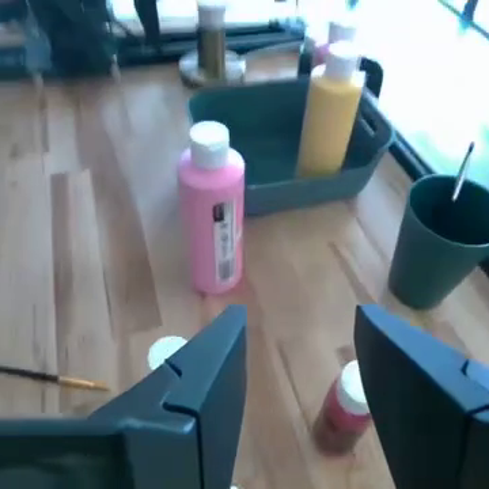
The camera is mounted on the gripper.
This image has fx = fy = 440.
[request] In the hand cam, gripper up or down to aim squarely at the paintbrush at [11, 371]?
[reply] down
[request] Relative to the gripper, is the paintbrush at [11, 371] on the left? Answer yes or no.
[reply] Yes.
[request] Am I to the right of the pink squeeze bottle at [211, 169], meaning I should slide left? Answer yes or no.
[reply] Yes.
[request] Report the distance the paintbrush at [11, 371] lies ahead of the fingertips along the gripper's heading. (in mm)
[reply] 191
